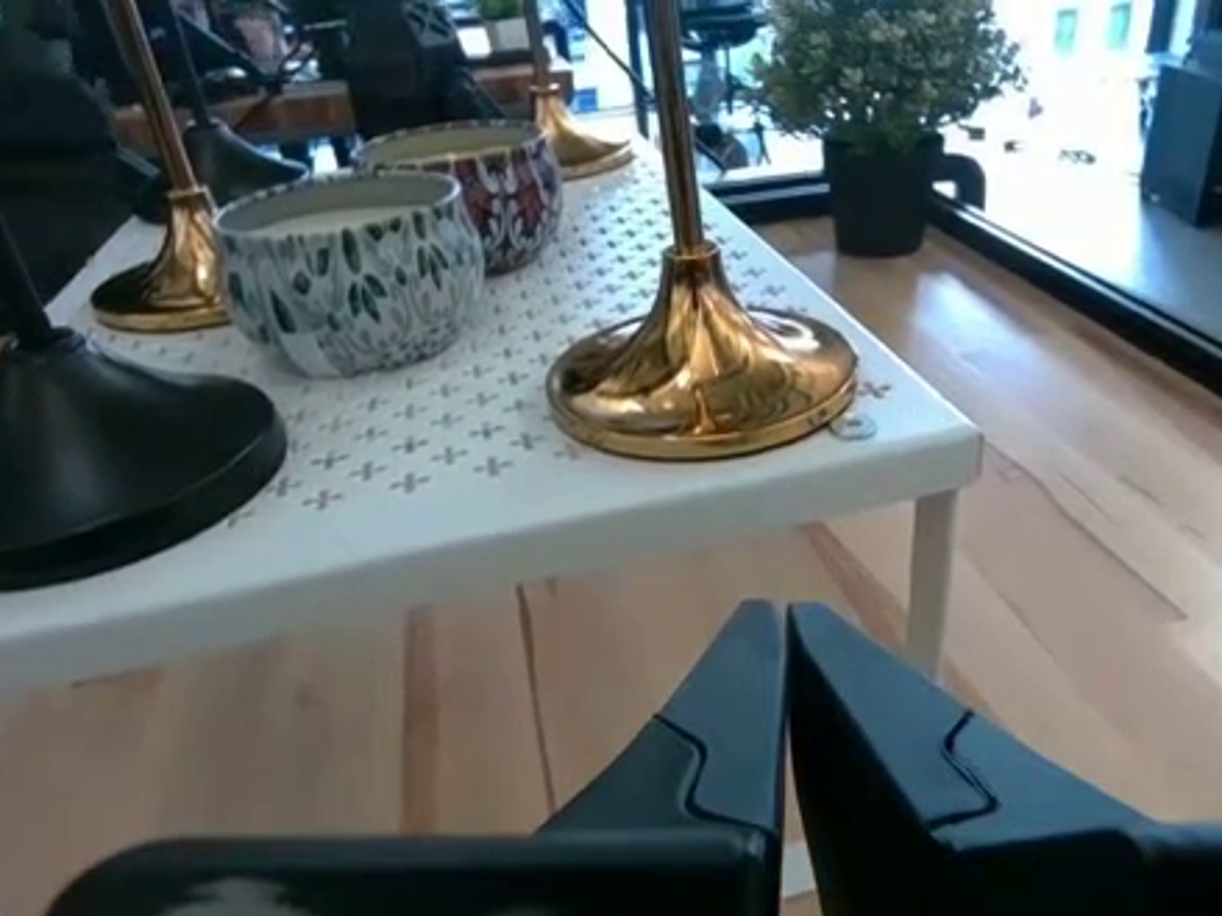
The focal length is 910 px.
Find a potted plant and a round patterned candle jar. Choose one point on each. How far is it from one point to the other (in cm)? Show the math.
Potted plant: at (881, 68), depth ≈ 55.5 cm
Round patterned candle jar: at (349, 249), depth ≈ 19.5 cm
Offset in the image plane ≈ 28.0 cm
Depth offset = 55.5 - 19.5 = 36.0 cm
Straight-line distance = sqrt(offset in the image plane^2 + depth offset^2) = sqrt(28.0^2 + 36.0^2) = 45.6 cm
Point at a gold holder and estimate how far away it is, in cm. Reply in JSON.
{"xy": [157, 296], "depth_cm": 25.7}
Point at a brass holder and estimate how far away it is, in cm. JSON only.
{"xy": [708, 380], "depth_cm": 17.4}
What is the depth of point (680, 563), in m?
0.371
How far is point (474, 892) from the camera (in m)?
0.034
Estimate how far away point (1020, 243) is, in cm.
63.7
